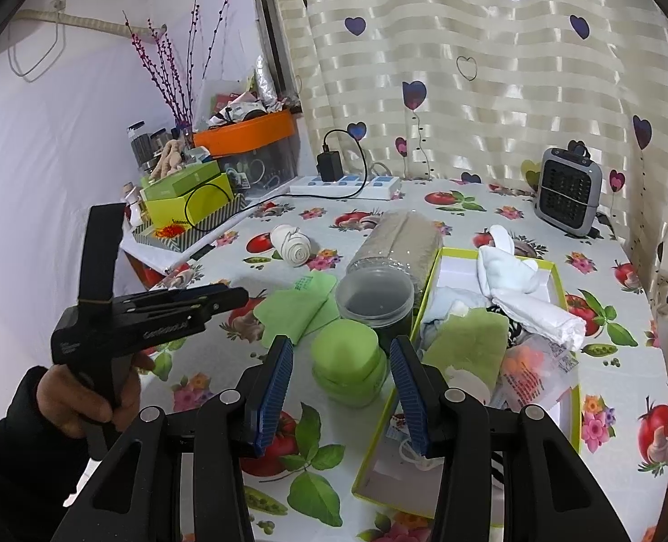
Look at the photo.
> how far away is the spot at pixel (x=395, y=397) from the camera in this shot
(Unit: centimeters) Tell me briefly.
Roughly 18.3 cm.
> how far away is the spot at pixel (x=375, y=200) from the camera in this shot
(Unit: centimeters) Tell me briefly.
Close to 54.7 cm.
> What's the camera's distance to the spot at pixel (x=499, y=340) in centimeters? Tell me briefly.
The camera is 17.0 cm from the spot at pixel (x=499, y=340).
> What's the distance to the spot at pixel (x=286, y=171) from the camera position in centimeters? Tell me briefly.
That's 77.9 cm.
